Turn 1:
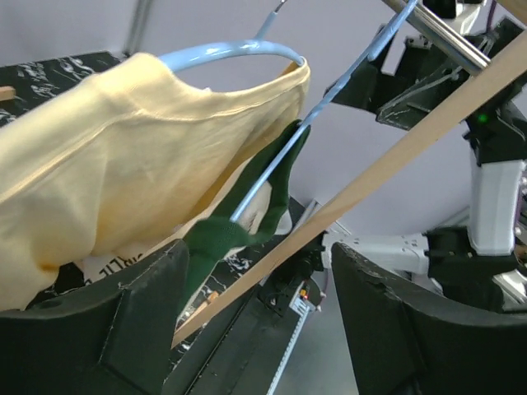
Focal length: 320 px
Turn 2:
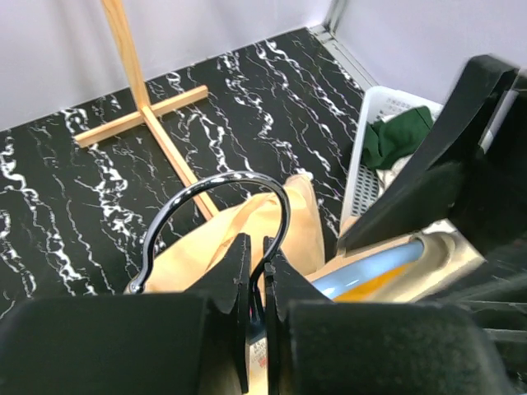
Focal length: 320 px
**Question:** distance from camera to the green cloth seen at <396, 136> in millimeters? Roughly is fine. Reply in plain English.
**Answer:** From where the picture was taken, the green cloth seen at <396, 136> is about 580 mm away.

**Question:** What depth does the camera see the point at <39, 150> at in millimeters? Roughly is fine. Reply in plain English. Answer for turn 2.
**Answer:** The camera sees the point at <39, 150> at a depth of 583 mm.

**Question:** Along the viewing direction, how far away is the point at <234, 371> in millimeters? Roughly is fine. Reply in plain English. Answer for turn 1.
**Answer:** From where the picture was taken, the point at <234, 371> is about 561 mm away.

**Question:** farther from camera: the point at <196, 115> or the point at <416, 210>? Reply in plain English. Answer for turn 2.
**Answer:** Comparing the point at <196, 115> with the point at <416, 210>, the object at greater depth is the point at <196, 115>.

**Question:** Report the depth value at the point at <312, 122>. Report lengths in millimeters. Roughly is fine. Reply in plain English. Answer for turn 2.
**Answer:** The distance from the camera to the point at <312, 122> comes out to 700 mm.

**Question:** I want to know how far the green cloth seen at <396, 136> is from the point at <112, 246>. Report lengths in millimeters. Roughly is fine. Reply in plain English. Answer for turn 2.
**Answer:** The green cloth seen at <396, 136> and the point at <112, 246> are 532 mm apart.

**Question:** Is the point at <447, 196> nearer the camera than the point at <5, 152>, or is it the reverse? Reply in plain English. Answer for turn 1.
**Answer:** Of the point at <447, 196> and the point at <5, 152>, nearest the camera position is the point at <5, 152>.

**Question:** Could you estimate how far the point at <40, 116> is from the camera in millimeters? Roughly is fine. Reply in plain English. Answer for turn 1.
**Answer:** Relative to the camera, the point at <40, 116> sits at a depth of 142 mm.

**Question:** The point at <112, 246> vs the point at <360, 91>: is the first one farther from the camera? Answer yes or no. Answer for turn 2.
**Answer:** No

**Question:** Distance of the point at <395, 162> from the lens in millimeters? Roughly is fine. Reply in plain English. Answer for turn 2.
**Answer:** Relative to the camera, the point at <395, 162> sits at a depth of 589 mm.

